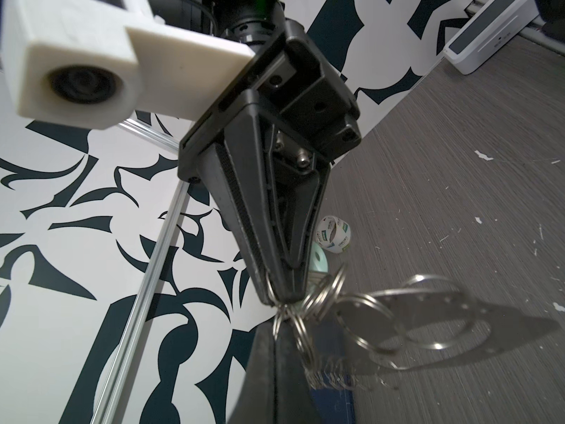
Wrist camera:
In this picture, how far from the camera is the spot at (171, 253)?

~62.0 cm

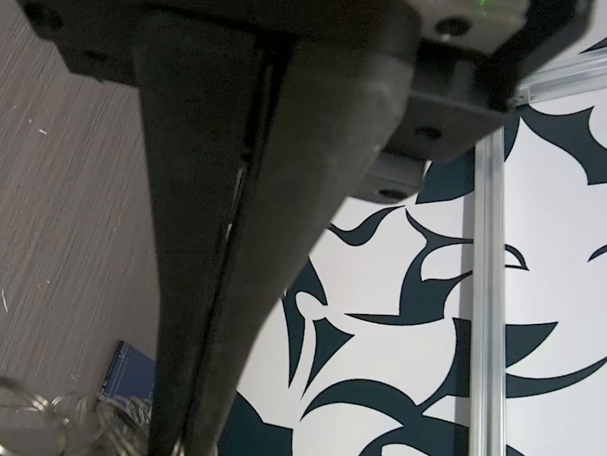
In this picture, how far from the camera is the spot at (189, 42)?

~7.2 cm

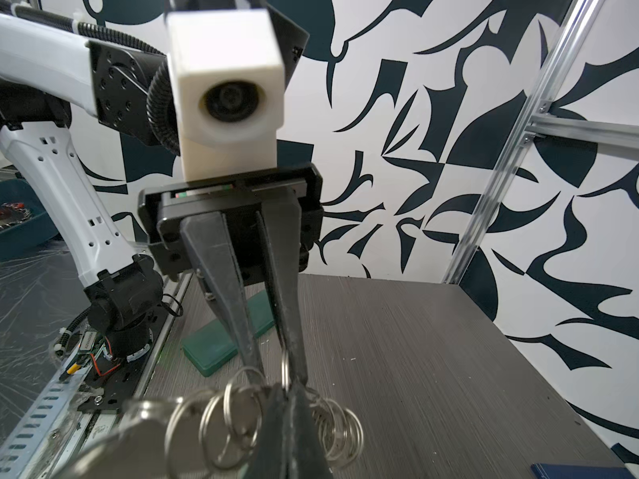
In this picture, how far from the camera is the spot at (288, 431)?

~7.2 cm

